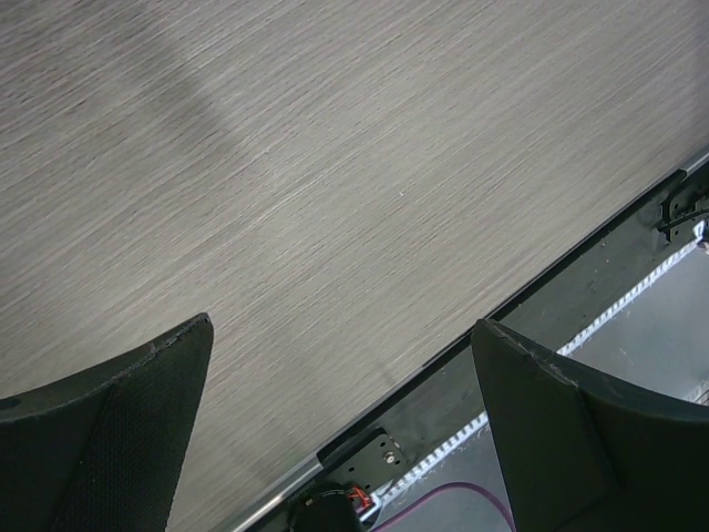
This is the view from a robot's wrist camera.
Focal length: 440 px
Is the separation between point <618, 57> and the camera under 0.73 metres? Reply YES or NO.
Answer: YES.
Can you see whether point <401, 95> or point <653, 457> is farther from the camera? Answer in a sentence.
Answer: Given point <401, 95> and point <653, 457>, the farther one from the lens is point <401, 95>.
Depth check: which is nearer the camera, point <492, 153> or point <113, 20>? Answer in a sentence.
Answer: From the camera's viewpoint, the closer of point <492, 153> and point <113, 20> is point <113, 20>.
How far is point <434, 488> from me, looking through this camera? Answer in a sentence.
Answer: The estimated depth of point <434, 488> from the camera is 0.525 metres.
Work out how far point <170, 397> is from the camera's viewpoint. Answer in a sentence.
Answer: Looking through the camera, point <170, 397> is about 0.112 metres away.
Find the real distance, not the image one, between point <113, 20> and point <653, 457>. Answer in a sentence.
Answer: Point <113, 20> and point <653, 457> sit about 0.285 metres from each other.
